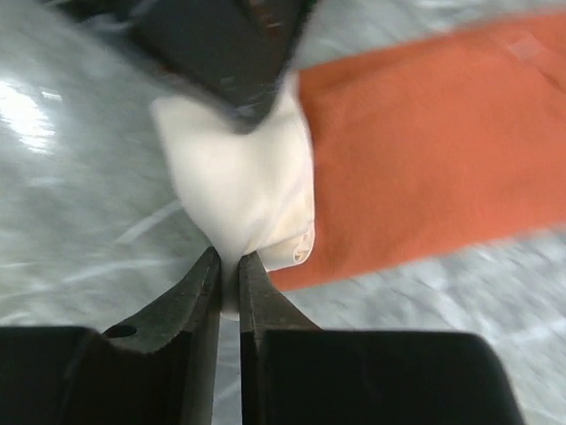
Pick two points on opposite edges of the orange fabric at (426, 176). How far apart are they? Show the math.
Actual span ≈ 8.6 cm
Opposite edges: (396, 48), (444, 251)
Span in pixels = √((444 - 396)² + (251 - 48)²) = 209 px
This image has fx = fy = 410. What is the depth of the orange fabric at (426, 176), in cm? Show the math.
Depth = focal length · actual span / span in pixels = 410 · 8.6 / 209 = 16.9 cm
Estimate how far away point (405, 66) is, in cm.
14.6
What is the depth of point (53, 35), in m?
0.130
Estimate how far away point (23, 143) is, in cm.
13.5
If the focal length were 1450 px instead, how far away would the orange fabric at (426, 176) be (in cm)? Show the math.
Depth = focal length · actual span / span in pixels = 1450 · 8.6 / 209 = 59.7 cm
